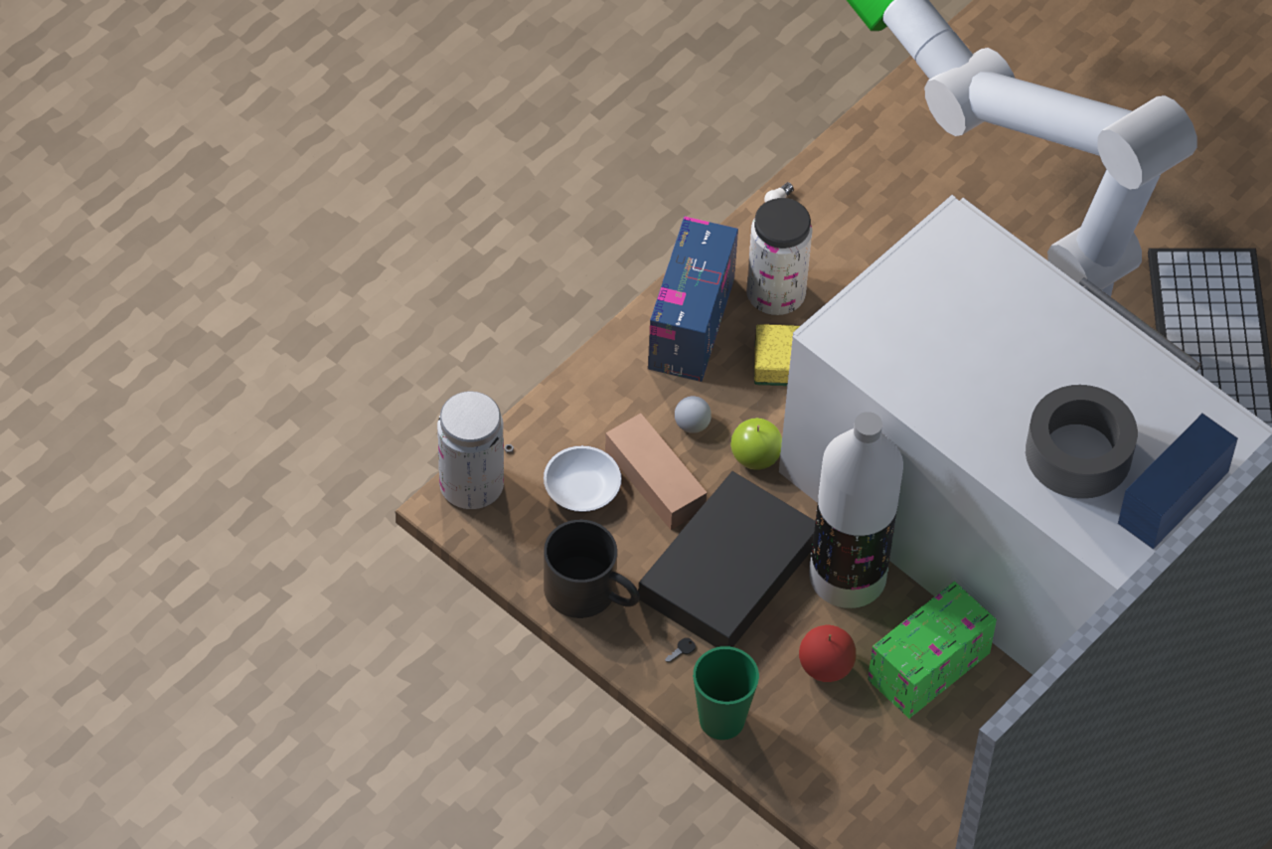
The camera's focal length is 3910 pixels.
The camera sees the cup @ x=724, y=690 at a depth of 4.3 metres.
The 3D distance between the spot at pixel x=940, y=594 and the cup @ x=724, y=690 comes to 0.3 metres.
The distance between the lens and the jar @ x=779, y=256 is 4.5 metres.
